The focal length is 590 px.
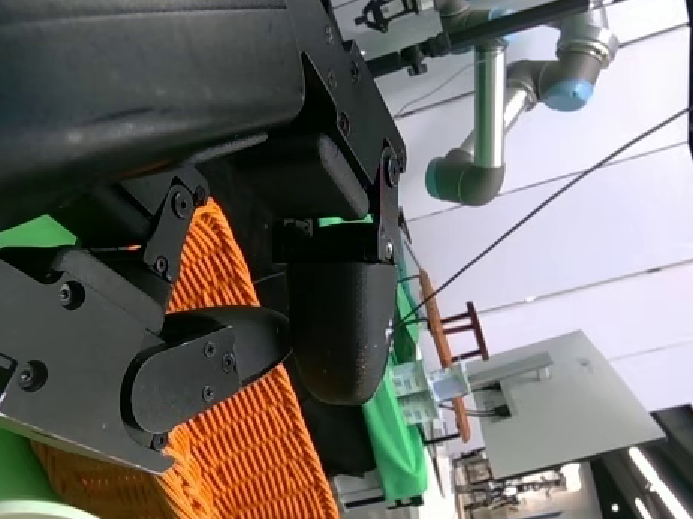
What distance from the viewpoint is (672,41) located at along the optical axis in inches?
68.48

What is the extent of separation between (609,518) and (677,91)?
4.274m

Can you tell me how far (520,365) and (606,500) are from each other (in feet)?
13.936

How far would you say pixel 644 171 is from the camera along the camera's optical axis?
6.309ft

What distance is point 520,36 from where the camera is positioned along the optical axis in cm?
159.1

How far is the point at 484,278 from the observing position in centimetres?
199.8

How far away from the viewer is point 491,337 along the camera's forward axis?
6.727 feet

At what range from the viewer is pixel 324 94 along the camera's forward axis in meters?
0.114

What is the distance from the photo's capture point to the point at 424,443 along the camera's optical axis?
1.036 metres

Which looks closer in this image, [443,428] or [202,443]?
[202,443]

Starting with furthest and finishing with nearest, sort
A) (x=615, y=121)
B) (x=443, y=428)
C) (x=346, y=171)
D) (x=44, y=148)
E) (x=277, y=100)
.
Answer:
(x=615, y=121), (x=443, y=428), (x=346, y=171), (x=277, y=100), (x=44, y=148)

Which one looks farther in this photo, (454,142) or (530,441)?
(454,142)

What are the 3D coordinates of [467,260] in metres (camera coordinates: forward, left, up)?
(2.022, -0.408, -0.006)

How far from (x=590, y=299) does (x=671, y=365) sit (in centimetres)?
44.9

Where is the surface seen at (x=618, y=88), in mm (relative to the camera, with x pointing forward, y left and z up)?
(1812, -815, 511)

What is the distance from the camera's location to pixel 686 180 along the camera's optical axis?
1.914 metres

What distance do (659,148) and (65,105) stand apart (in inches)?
83.40

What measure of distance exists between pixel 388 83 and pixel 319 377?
1.773 metres

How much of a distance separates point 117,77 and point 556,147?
198.8 cm

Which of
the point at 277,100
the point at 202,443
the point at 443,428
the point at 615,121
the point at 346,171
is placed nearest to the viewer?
the point at 277,100

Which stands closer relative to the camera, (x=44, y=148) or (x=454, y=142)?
(x=44, y=148)

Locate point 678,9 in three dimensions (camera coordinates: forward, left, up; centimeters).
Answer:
(170.2, -93.0, 70.0)

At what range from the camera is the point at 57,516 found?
156 mm
